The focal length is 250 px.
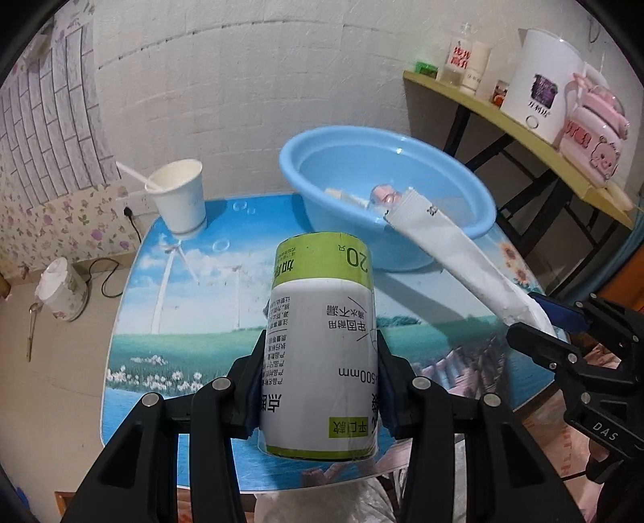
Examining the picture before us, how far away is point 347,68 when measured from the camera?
486mm

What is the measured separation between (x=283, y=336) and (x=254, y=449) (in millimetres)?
134

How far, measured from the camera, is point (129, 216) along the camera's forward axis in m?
0.69

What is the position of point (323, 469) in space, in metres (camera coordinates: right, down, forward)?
(0.001, 0.147, 0.143)

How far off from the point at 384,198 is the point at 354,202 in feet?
0.17

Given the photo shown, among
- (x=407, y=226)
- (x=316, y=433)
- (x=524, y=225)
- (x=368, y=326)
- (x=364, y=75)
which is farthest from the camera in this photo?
(x=364, y=75)

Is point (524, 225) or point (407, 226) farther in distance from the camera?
point (524, 225)

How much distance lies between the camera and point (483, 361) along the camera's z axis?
207mm

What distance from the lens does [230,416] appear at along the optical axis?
0.219 ft

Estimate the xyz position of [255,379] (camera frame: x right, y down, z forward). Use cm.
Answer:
(-2.4, 3.9, 8.2)

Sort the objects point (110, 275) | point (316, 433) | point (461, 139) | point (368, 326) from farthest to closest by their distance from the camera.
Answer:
point (110, 275) > point (461, 139) > point (368, 326) > point (316, 433)

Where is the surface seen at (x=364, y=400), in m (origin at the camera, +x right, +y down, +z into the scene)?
(0.015, 0.044, 0.077)

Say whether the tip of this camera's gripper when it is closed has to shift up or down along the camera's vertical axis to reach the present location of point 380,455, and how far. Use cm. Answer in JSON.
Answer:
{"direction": "down", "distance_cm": 10.8}

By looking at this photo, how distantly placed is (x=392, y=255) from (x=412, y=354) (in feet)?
0.31

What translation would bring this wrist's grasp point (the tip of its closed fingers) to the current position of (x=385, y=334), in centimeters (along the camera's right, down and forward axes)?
(6.0, 2.3, 9.2)

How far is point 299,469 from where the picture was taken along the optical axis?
141 mm

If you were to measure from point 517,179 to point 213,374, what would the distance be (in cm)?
72.1

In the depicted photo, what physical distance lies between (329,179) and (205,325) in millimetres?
249

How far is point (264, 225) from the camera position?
12.01 inches

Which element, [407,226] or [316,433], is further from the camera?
[407,226]

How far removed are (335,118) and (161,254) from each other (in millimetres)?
592

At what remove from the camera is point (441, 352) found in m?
0.21

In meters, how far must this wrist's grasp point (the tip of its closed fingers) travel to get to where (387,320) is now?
0.12

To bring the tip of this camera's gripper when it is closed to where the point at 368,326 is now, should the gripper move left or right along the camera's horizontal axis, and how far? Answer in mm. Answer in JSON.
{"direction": "right", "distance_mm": 18}

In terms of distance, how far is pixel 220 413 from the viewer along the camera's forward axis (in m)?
0.06

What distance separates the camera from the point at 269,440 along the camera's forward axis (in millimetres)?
69

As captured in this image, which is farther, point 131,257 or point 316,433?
point 131,257
